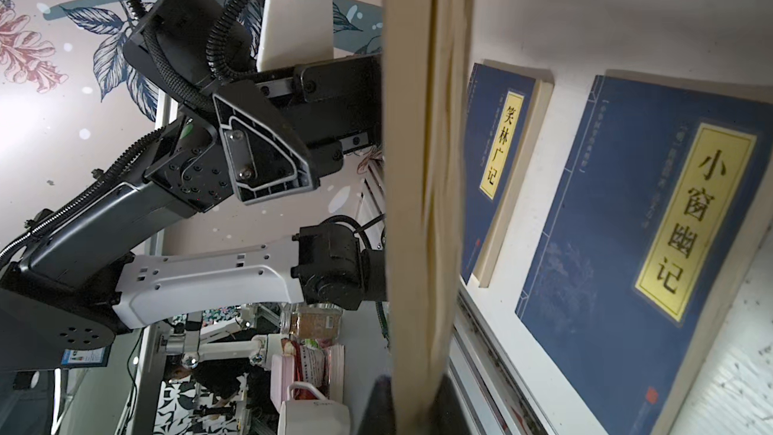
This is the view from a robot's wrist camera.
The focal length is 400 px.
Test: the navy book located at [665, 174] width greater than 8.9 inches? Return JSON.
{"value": false}
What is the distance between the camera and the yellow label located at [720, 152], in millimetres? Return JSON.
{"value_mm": 192}
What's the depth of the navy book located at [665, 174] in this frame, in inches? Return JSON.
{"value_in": 8.7}
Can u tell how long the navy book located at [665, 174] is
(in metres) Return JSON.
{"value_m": 0.183}
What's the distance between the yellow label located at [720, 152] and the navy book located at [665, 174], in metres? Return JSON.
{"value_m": 0.031}
